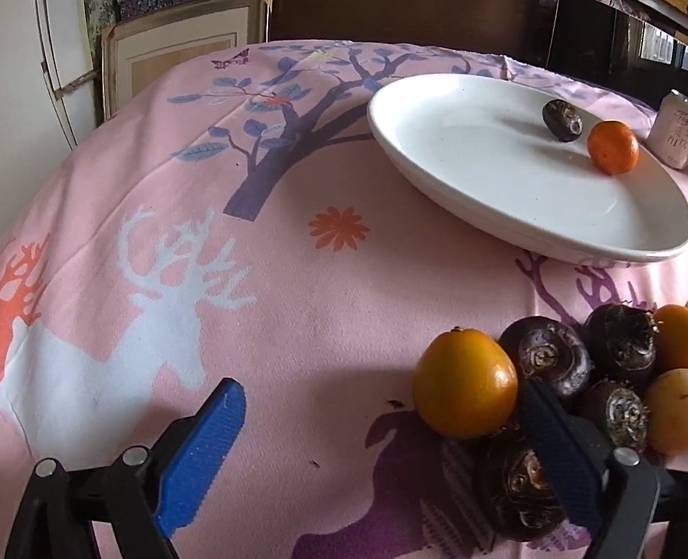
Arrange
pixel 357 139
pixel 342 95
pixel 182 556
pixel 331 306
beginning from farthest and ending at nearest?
pixel 342 95, pixel 357 139, pixel 331 306, pixel 182 556

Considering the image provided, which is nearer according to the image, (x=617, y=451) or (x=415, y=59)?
(x=617, y=451)

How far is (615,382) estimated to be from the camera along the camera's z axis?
10.9 cm

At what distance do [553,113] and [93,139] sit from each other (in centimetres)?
44.2

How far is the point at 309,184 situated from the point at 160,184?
0.11m

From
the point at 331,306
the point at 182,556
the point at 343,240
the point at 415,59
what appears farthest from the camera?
the point at 415,59

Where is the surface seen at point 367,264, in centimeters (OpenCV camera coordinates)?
(1.2, -0.7, 17.7)

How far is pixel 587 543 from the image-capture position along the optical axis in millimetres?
84

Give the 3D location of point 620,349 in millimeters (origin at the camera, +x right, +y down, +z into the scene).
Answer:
(115, 30, 116)

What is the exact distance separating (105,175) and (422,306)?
0.25 metres

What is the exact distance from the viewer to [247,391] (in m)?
0.14

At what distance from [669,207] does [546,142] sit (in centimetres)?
12.4

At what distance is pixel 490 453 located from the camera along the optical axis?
104 mm

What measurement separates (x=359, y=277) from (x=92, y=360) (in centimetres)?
13.8

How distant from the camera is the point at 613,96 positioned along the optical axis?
40.8 centimetres

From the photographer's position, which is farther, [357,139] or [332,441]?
[357,139]

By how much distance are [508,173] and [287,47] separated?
1.273 feet

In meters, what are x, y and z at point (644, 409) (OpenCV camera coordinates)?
(0.117, 0.052, 0.097)

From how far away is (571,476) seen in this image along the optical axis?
0.07m

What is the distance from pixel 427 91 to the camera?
27.5 centimetres

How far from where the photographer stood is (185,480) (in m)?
0.07

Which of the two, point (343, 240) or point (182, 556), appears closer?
point (182, 556)

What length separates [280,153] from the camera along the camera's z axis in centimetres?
24.8
